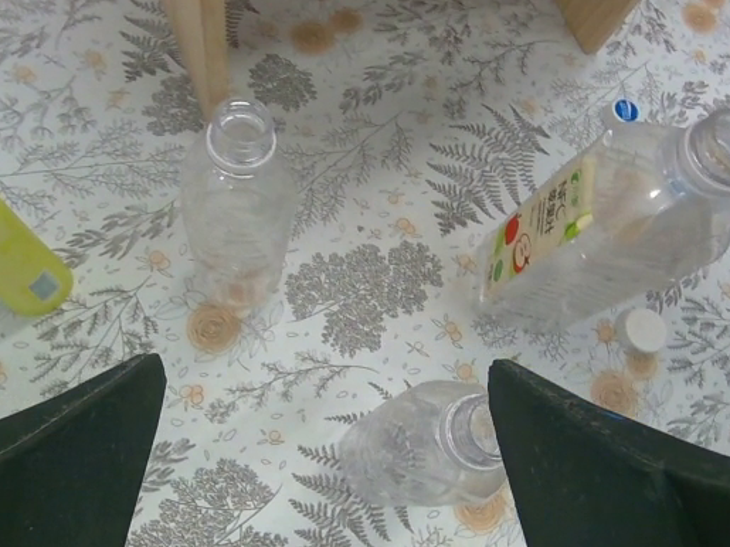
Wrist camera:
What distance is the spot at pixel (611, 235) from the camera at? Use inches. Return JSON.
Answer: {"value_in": 12.1}
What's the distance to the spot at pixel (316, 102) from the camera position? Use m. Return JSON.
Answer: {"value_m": 0.500}
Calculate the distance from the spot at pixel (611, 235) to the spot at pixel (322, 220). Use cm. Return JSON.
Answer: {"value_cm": 22.9}
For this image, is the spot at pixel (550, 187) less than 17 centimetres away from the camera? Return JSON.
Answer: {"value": false}
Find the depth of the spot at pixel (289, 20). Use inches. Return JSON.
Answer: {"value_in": 20.7}
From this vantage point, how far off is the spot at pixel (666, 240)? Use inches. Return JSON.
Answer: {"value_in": 11.9}
